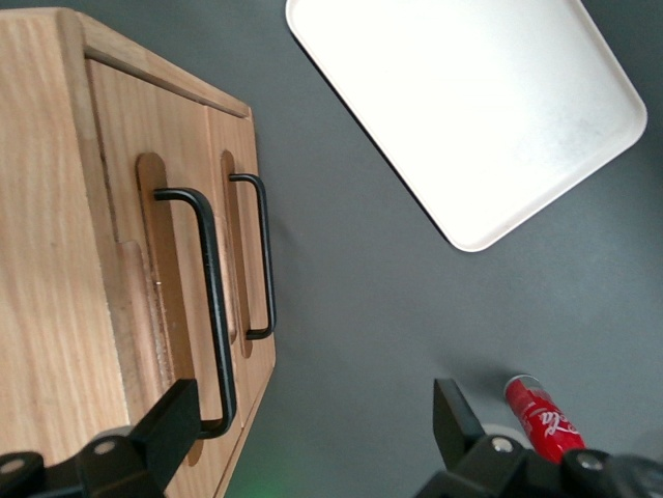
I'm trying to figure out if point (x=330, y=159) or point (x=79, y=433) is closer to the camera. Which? point (x=79, y=433)
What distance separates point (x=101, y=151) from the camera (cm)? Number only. 19.5
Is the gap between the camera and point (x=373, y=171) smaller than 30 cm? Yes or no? No.
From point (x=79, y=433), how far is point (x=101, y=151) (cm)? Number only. 14.6
